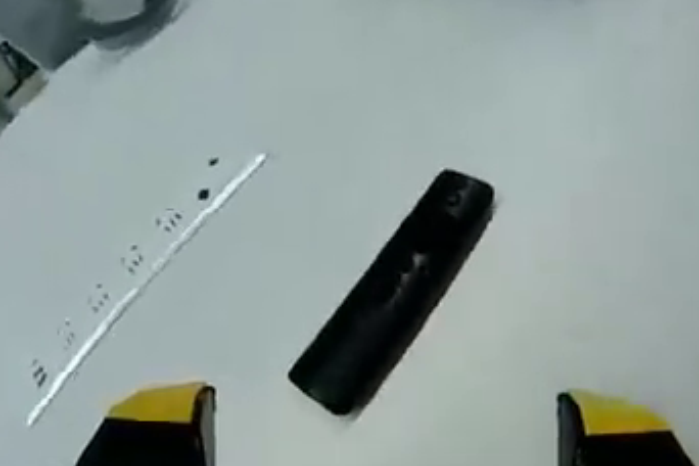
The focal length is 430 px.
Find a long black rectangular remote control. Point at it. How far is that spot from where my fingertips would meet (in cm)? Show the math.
Where the fingertips would meet: pixel (381, 343), depth ≈ 12.4 cm
Long black rectangular remote control: pixel (375, 325), depth ≈ 21.5 cm
Forward = object depth − fingertip depth = 21.5 − 12.4 = 9.1 cm
Right of the fingertips ≈ -0.5 cm
Down from the fingertips ≈ 2.7 cm
Total distance = √(forward² + right² + down²) = √(9.1² + (-0.5)² + 2.7²) = 9.5 cm
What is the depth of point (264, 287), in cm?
25.3
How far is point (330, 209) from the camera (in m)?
0.28
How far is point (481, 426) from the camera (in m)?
0.18
